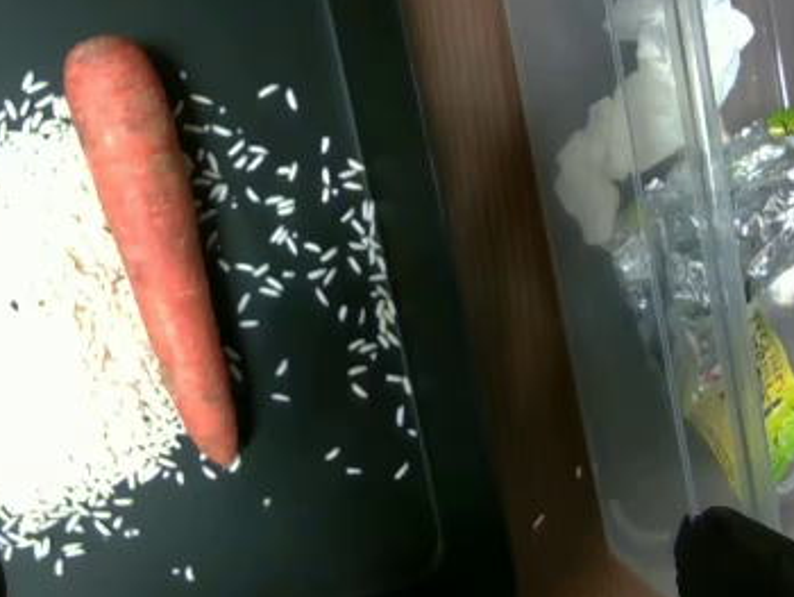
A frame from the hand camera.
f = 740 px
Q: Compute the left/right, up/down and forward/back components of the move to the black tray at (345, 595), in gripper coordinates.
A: Right by 0.005 m, down by 0.144 m and forward by 0.121 m
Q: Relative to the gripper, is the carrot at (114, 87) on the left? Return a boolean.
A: True
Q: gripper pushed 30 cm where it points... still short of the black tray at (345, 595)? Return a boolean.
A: False
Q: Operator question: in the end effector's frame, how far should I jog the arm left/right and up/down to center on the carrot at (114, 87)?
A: Left by 0.064 m and up by 0.031 m
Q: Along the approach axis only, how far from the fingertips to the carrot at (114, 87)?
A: 0.149 m
